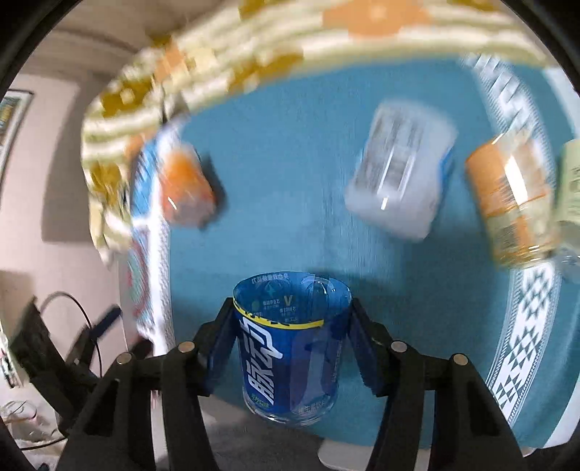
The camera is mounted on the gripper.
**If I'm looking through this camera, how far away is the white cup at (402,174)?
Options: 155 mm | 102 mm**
102 mm

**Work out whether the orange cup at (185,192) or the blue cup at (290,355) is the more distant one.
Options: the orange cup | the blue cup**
the orange cup

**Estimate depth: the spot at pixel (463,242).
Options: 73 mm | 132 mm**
132 mm

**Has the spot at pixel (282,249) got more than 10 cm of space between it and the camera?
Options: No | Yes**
Yes

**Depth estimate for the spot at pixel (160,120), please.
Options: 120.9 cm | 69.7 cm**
69.7 cm

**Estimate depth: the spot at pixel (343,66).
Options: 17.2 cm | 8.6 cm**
17.2 cm

